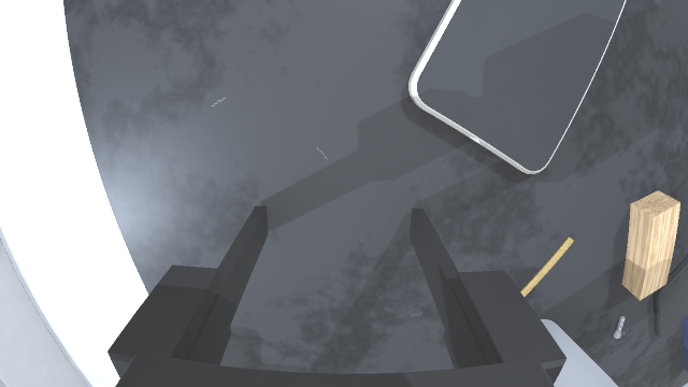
> I wonder if the bolt at 619,328 is further away from the camera than the block at 650,243.
Yes
> I wonder if the spot at pixel 34,290 is further away from the camera than the spot at pixel 555,289.
Yes
> I wonder if the spot at pixel 300,341 is further away from the camera than the spot at pixel 27,247.
No
> I wonder if the spot at pixel 685,20 is further away from the camera than the spot at pixel 52,144.
No
> What distance separates the spot at pixel 685,20 from the block at 650,243? Answer in a sentence.
Measured point to point, the spot at pixel 685,20 and the block at 650,243 are 14.0 centimeters apart.
> What's the distance to the spot at pixel 9,170 from the camera position? Answer in a sentence.
Along the camera's viewing axis, the spot at pixel 9,170 is 75.4 centimeters out.
